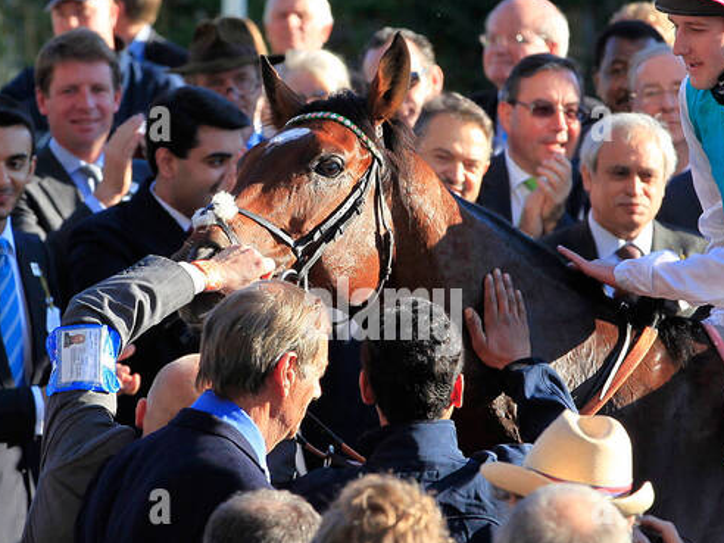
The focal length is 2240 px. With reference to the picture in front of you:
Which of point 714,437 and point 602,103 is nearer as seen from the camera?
point 714,437

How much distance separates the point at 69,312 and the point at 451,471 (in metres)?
0.98

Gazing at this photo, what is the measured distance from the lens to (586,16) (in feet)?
33.6

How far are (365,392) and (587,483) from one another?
20.5 inches

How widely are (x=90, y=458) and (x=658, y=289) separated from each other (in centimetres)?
124

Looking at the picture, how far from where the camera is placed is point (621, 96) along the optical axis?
8230mm

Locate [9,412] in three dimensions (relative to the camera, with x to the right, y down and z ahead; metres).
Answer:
(-0.95, 0.38, 6.02)

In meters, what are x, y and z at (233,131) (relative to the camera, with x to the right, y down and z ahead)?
(-0.37, -0.40, 6.45)

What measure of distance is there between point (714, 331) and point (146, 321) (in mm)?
1262

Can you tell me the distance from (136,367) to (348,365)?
88 cm

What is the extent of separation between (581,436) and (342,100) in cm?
123

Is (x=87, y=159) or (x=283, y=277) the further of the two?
(x=87, y=159)

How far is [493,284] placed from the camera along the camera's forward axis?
483 centimetres

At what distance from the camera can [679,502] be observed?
484 centimetres

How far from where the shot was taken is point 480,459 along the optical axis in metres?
4.26

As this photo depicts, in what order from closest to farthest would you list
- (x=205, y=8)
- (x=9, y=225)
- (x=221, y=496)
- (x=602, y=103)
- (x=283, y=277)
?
(x=221, y=496), (x=283, y=277), (x=9, y=225), (x=602, y=103), (x=205, y=8)

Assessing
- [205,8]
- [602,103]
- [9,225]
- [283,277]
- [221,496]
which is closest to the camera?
[221,496]

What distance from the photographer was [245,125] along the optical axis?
6.51 meters

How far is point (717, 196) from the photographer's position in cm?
513

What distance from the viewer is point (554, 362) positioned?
4.82 meters

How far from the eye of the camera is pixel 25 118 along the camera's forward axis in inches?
249

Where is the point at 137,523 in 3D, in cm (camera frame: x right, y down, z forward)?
(-40, 45, 398)

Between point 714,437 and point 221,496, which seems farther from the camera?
point 714,437
